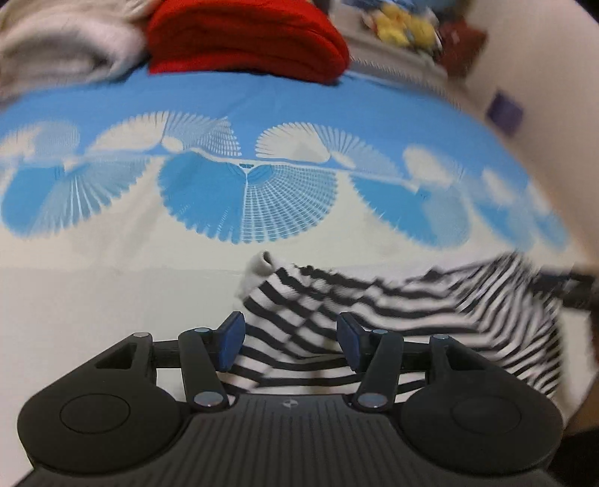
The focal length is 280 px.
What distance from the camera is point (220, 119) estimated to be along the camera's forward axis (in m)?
0.46

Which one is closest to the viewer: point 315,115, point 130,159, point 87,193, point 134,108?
point 87,193

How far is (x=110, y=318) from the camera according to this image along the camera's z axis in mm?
214

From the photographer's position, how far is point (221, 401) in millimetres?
59

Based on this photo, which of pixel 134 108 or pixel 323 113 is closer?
pixel 134 108

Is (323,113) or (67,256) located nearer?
(67,256)

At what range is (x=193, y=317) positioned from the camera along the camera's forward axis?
9.46 inches

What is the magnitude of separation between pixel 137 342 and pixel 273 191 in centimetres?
30.7

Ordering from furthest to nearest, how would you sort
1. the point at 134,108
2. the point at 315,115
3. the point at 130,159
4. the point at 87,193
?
the point at 315,115
the point at 134,108
the point at 130,159
the point at 87,193

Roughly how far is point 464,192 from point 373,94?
457mm

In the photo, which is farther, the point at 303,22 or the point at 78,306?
the point at 303,22

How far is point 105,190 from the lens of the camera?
0.30 meters

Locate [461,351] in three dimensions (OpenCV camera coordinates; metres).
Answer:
(0.058, 0.035, 0.079)

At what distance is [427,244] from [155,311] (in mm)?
368

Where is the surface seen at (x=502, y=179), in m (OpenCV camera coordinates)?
(0.659, -0.227, 0.671)

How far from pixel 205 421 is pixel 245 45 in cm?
75.1

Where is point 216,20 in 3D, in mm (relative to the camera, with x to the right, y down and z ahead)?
(-181, -540, 464)

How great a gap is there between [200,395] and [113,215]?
302 millimetres

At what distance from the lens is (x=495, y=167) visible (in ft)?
2.32

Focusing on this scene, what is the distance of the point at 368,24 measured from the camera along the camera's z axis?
111.1 centimetres

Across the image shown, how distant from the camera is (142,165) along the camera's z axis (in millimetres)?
340

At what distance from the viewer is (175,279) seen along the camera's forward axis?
257 mm

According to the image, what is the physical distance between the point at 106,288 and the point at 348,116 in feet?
1.96
